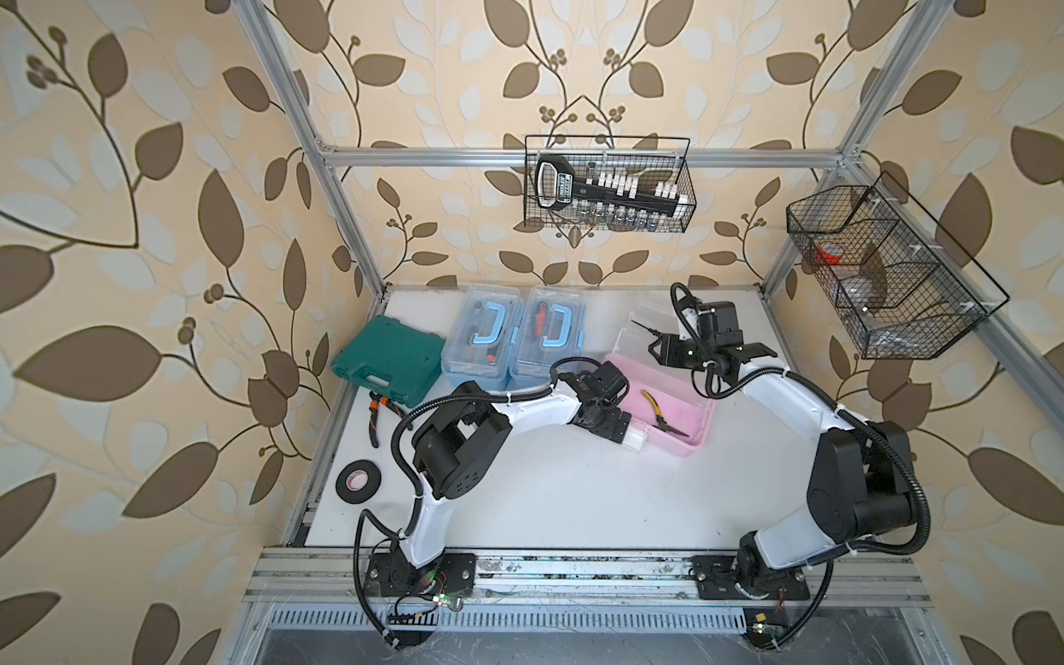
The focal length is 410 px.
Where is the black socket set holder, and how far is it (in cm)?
(557, 188), 88.0 cm
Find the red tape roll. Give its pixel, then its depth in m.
(827, 252), 0.820 m
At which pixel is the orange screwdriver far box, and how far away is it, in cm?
(540, 318), 105.8 cm
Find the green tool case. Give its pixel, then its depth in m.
(402, 361), 1.004 m
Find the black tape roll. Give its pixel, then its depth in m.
(372, 487), 0.859 m
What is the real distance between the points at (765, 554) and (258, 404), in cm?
90.3
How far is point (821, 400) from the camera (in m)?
0.522
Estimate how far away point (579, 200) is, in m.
0.900
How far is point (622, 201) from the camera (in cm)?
85.4
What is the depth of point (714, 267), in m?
1.197
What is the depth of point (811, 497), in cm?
49.6
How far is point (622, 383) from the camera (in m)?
0.763
